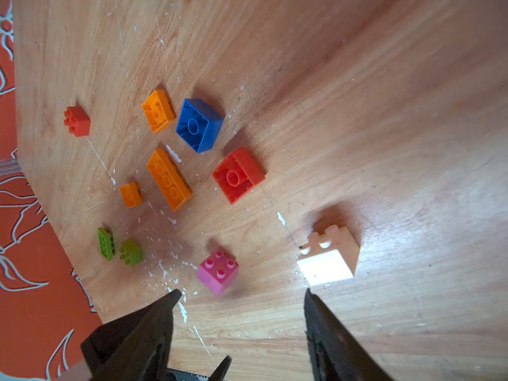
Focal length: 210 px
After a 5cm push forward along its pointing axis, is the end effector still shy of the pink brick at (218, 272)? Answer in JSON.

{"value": true}

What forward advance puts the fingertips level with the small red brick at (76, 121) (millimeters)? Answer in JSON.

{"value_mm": 273}

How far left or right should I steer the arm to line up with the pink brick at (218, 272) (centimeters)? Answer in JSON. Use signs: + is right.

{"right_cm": -2.2}

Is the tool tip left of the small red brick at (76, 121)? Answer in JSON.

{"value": false}

